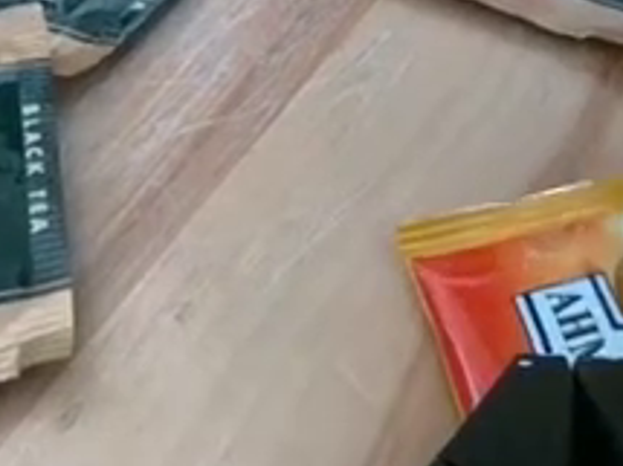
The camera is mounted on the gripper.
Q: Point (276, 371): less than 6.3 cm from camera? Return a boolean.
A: False
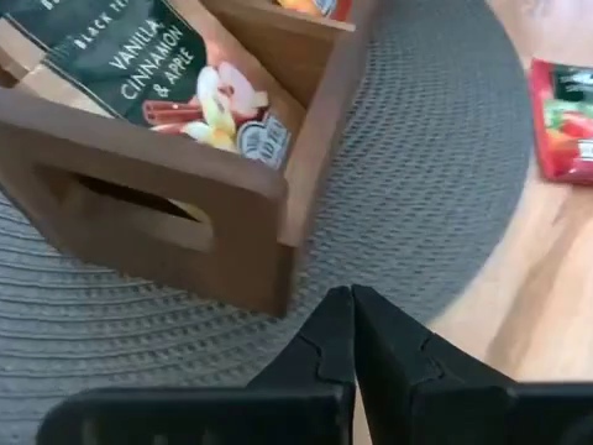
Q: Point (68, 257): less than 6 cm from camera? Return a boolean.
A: False
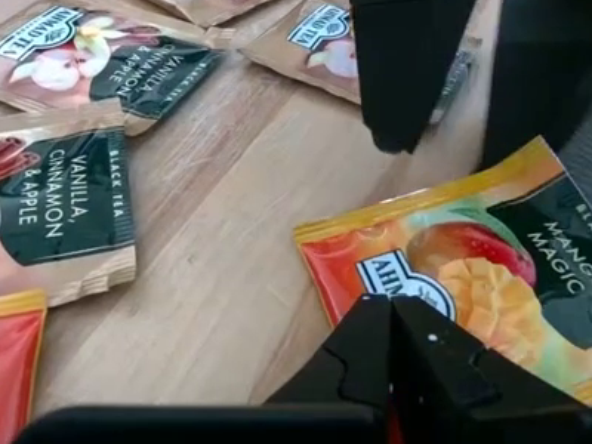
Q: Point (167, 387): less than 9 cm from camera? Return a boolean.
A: False
